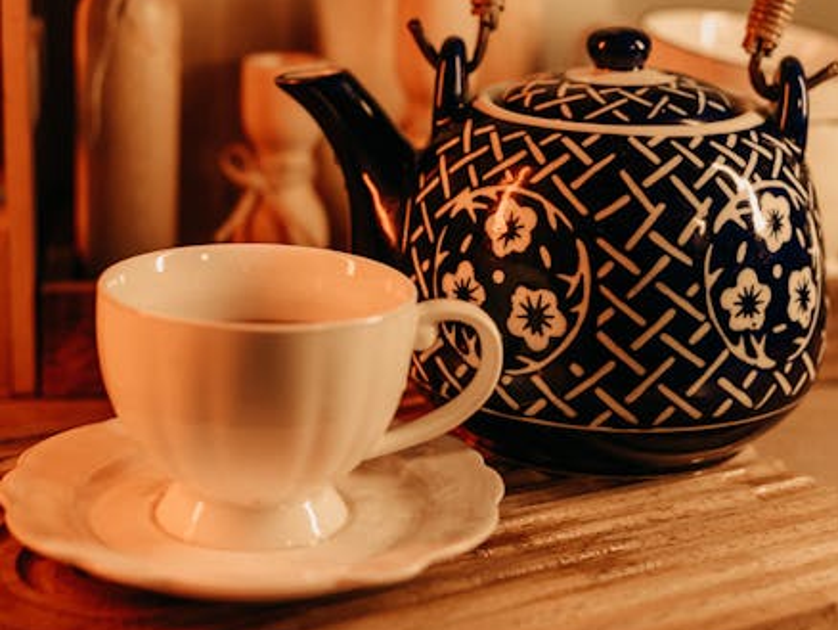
### Can you estimate how wide the white teacup at pixel (268, 382) actually is in cm? Tell me briefly.
roughly 11.2 cm

### Give me a length estimate for the teapot lid. (in cm) Tell me briefly.
Around 8.9 cm long.

